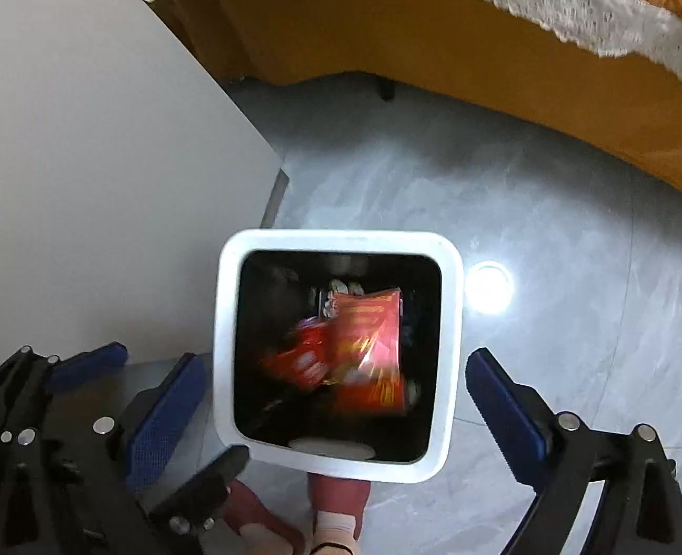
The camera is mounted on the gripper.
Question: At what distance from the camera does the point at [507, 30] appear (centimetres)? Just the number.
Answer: 23.2

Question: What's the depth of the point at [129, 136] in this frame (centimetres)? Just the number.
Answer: 21.3

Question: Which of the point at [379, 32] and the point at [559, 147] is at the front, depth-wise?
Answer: point at [379, 32]

